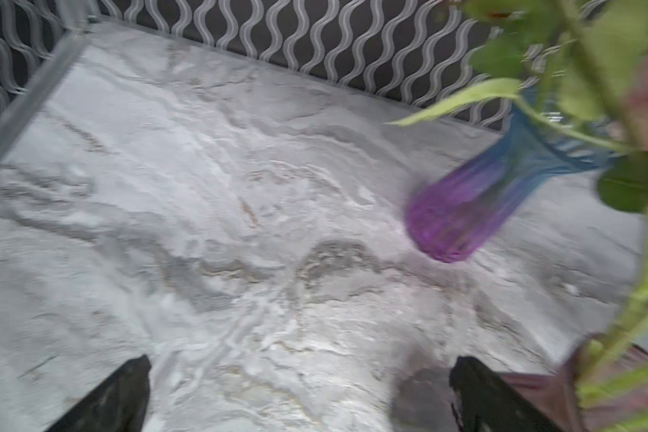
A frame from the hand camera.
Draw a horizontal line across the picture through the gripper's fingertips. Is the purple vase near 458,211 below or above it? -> above
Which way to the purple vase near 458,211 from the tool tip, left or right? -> right
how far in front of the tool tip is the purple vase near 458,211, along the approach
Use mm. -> 299 millimeters
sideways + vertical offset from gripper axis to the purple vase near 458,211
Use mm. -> right 199 millimeters, then down 106 millimeters
